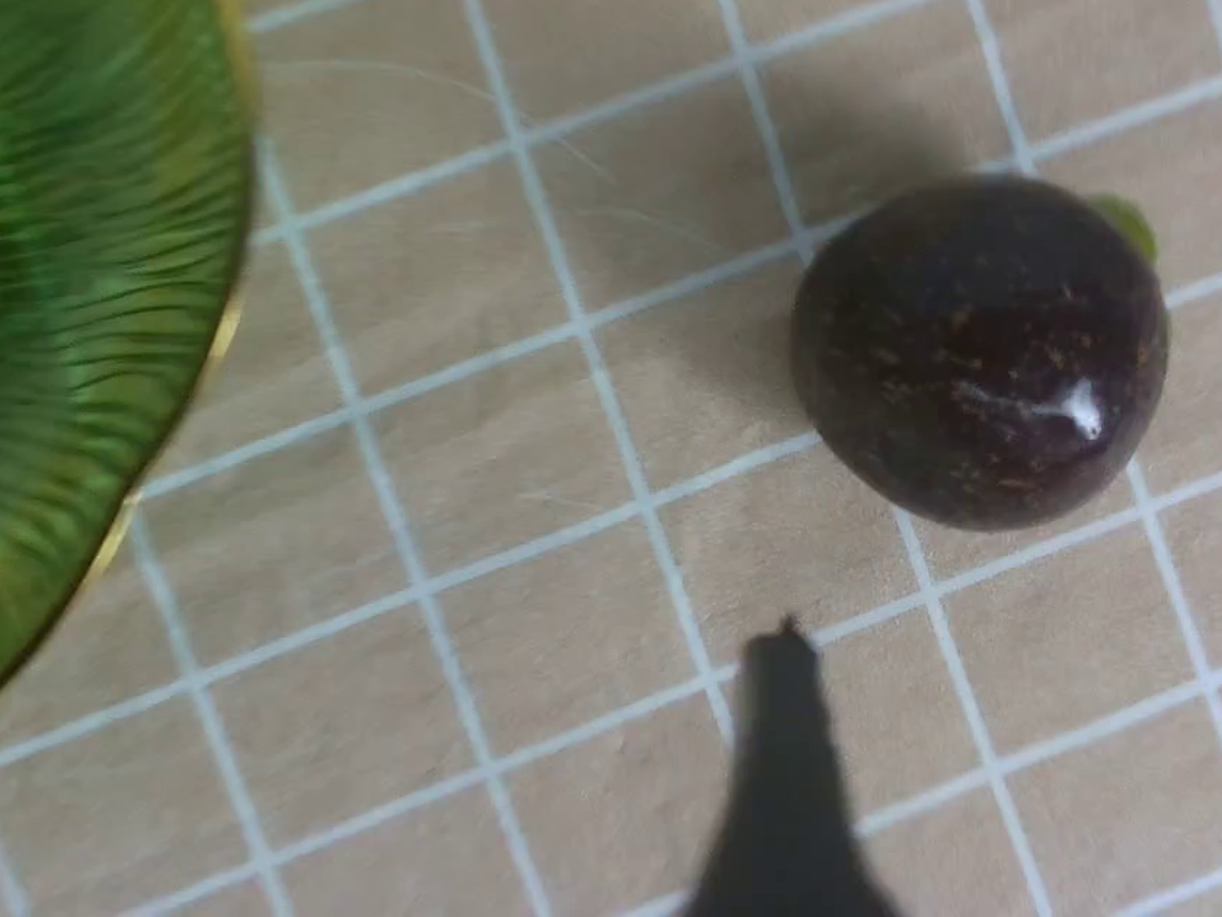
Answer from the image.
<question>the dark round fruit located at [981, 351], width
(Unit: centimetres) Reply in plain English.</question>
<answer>The dark round fruit located at [981, 351] is approximately 6.6 cm in width.</answer>
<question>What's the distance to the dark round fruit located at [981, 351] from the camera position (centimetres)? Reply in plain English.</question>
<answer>The distance from the camera to the dark round fruit located at [981, 351] is 22.8 cm.</answer>
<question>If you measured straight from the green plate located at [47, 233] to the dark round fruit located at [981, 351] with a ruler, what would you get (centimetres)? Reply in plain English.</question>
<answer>distance from the green plate located at [47, 233] to the dark round fruit located at [981, 351] is roughly 18.3 cm</answer>
